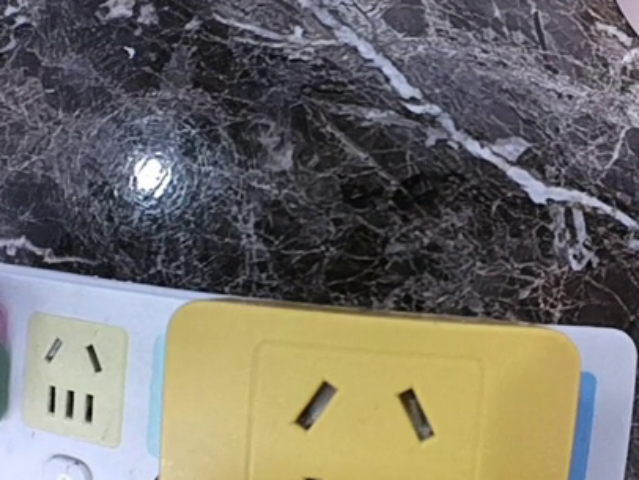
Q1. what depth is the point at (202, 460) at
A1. 0.078 metres

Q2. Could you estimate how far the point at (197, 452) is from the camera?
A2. 0.078 metres

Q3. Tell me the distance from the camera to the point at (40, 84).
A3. 0.186 metres

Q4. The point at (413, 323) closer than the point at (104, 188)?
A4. yes

